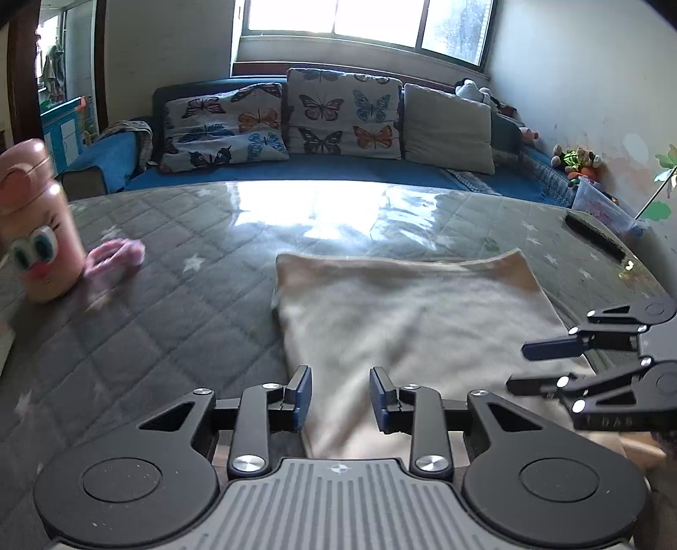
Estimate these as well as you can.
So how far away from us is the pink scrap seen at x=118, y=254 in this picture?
24.8 cm

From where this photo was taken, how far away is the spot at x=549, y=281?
34.7 cm

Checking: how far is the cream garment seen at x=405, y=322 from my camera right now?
26.1 cm

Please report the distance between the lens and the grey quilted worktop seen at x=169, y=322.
22.7 cm

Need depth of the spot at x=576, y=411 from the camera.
13.8 cm

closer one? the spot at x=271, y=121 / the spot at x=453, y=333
the spot at x=453, y=333

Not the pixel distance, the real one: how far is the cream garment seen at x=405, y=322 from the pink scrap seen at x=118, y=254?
27.7 cm

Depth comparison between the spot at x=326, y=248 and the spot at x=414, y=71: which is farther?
the spot at x=414, y=71

